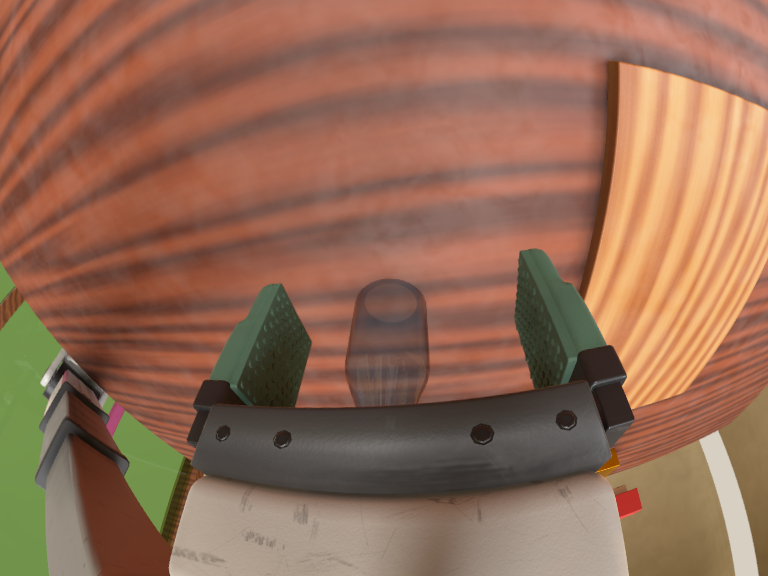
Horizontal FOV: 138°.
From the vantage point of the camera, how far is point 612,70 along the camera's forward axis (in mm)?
143

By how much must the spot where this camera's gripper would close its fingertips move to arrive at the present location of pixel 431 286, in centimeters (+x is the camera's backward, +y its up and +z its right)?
(-15.2, 0.7, 3.5)

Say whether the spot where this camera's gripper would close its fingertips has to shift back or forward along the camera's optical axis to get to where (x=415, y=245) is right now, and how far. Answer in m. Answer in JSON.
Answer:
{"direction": "forward", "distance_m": 0.126}

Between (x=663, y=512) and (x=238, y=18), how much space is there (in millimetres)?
6196

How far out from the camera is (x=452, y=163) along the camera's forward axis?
211 millimetres

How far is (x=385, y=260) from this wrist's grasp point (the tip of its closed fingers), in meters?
0.140

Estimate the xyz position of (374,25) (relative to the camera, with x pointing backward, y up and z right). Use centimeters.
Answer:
(-15.2, 16.5, -0.6)

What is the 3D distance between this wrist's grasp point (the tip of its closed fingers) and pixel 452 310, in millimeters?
179

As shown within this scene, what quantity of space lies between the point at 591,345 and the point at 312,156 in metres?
0.208

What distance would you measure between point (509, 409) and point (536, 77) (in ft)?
0.692

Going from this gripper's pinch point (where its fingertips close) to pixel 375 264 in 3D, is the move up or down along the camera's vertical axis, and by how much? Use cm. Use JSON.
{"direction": "up", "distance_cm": 2.6}

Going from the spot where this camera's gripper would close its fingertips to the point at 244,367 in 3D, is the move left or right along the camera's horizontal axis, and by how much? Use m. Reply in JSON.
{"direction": "left", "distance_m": 0.053}

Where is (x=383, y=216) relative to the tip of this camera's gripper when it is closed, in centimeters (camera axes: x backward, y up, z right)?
(-11.0, 6.1, -0.8)

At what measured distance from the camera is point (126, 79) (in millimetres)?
160

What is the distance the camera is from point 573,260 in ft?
0.835

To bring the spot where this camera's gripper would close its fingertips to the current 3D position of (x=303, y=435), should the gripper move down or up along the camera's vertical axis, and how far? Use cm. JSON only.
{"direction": "down", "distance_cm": 2.7}

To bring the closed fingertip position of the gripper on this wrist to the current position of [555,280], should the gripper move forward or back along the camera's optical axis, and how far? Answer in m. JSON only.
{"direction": "back", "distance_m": 0.038}

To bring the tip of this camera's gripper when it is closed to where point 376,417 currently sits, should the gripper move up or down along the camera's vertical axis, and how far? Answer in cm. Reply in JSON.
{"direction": "down", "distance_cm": 2.2}

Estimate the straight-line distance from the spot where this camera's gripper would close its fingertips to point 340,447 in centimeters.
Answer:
7.8

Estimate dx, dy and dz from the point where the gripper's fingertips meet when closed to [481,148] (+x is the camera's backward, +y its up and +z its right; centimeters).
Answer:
(-7.1, 10.4, 6.1)
